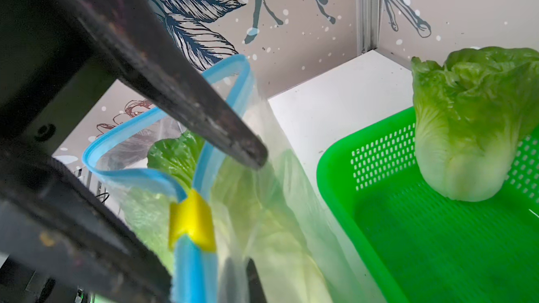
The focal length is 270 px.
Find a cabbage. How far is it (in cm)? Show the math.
Location: (484, 99)
Opposite edges: (493, 46), (498, 190)
Size in the image = √((498 − 493)² + (190 − 46)²) = 144 px
Real size ≈ 16.4 cm
Distance = focal length × real size ÷ size in the image = 270 × 16.4 ÷ 144 = 30.8 cm
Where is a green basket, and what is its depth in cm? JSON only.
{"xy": [497, 276], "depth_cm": 30.6}
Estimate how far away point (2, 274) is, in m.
0.336
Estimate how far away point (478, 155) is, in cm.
31.3
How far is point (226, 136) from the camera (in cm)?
7.6
